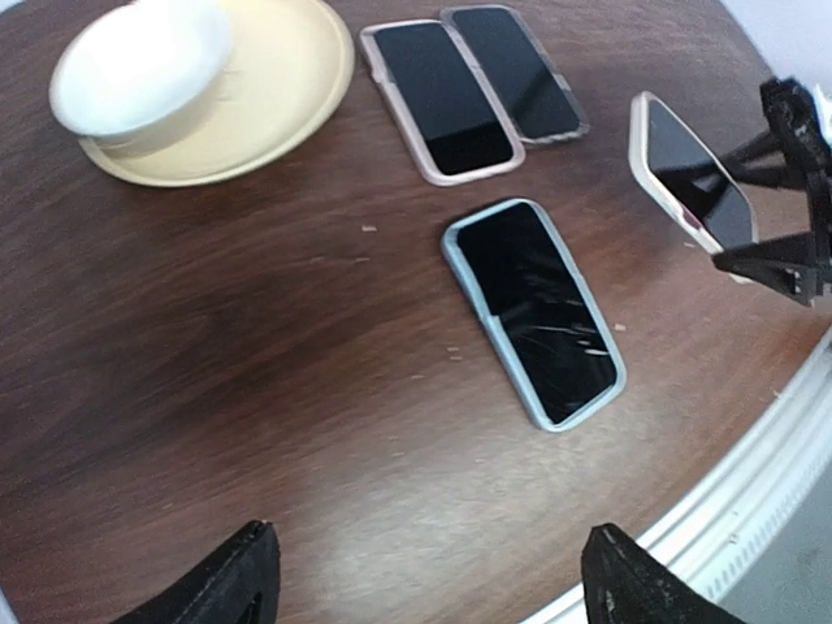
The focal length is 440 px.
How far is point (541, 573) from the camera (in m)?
0.262
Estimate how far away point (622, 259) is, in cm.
31.8
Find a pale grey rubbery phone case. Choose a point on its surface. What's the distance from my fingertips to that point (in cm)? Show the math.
Where the fingertips would meet: at (432, 552), depth ≈ 9.3 cm
Pale grey rubbery phone case: at (492, 325), depth ≈ 27.1 cm
Forward = object depth − fingertip depth = 27.1 − 9.3 = 17.8 cm
Right of the fingertips ≈ 3.9 cm
Down from the fingertips ≈ -5.3 cm
Straight-line distance = √(forward² + right² + down²) = √(17.8² + 3.9² + (-5.3)²) = 19.0 cm
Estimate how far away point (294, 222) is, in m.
0.263
